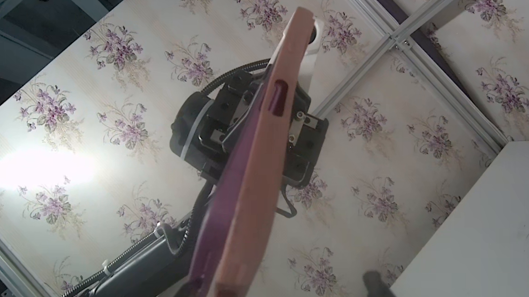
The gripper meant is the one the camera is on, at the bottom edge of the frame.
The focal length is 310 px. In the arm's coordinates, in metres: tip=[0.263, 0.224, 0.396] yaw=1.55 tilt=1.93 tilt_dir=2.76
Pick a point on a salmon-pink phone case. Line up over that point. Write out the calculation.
Salmon-pink phone case: pixel (258, 214)
Spot straight below the gripper: (275, 296)
Gap right in the picture: about 0.014 m, ignoring height (the point only appears left of the landing spot because of the viewpoint)
Gap up in the picture: about -0.011 m, ignoring height (the point only appears above the landing spot because of the viewpoint)
Picture right, in the arm's axes = (cos(yaw), sin(yaw)) = (cos(1.55), sin(1.55)) = (0.021, 1.000)
Picture up, in the arm's axes = (-sin(yaw), cos(yaw)) = (-1.000, 0.021)
Move = gap right * picture right + gap up * picture up = 0.014 * (0.021, 1.000) + (-0.011) * (-1.000, 0.021) = (0.011, 0.014) m
Target = tip + move = (0.263, 0.224) + (0.011, 0.014) = (0.274, 0.238) m
Distance to move = sqrt(0.011^2 + 0.014^2) = 0.018 m
Already lined up (within 0.02 m)? 0.018 < 0.02, so yes
